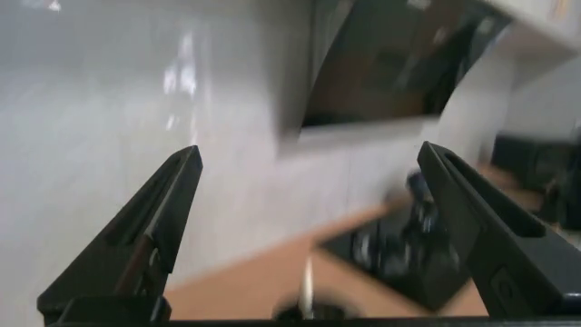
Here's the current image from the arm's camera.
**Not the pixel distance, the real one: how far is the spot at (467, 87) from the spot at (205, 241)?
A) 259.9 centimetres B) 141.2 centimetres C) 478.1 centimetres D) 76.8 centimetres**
B) 141.2 centimetres

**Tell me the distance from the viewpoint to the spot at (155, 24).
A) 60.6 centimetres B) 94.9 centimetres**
A) 60.6 centimetres

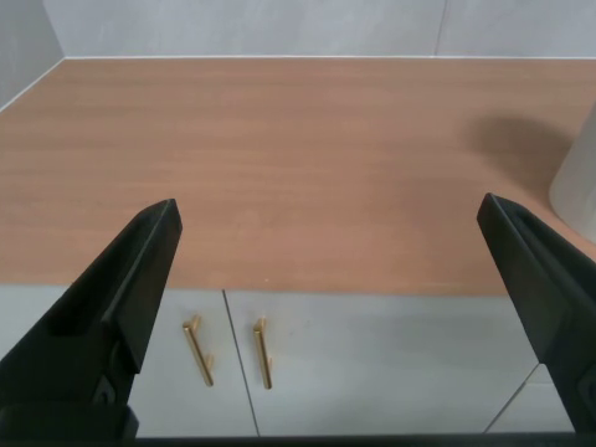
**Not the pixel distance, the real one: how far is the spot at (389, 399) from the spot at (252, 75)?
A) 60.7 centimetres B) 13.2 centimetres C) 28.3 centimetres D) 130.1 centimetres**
A) 60.7 centimetres

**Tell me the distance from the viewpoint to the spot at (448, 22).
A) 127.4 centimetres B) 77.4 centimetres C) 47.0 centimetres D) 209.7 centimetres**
B) 77.4 centimetres

